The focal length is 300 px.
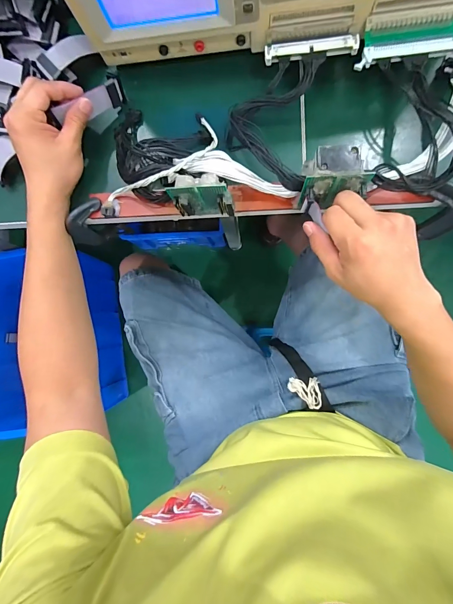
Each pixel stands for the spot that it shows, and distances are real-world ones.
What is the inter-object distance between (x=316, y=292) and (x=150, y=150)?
0.38m

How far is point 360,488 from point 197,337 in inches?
13.28

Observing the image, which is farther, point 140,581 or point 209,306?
point 209,306

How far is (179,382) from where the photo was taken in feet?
1.66

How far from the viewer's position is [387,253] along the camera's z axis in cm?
27.4

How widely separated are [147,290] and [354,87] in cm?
43.9

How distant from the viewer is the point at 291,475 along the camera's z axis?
0.921 feet

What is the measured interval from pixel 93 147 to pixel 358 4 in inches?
13.51

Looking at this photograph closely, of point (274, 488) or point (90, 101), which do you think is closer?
point (274, 488)

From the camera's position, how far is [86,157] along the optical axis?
39.7 centimetres

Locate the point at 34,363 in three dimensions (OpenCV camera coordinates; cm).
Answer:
(-22.3, 7.1, 35.1)

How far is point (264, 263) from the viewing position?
43.90 inches

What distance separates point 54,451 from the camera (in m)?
0.29

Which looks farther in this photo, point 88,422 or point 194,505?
point 88,422

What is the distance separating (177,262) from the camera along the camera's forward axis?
118.6cm

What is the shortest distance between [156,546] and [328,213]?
32.9 centimetres

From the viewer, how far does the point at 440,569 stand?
0.643ft

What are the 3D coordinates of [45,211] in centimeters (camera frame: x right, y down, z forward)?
(-21.3, -10.7, 35.6)

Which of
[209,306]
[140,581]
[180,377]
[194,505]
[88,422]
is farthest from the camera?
[209,306]

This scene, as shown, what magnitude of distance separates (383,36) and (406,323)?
1.062 feet

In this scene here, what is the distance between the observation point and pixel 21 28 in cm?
38.6

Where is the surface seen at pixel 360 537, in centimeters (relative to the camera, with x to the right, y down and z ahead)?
(9.8, 17.3, 22.1)

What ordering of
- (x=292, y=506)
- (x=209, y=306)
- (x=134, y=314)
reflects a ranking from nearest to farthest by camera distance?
(x=292, y=506) < (x=134, y=314) < (x=209, y=306)
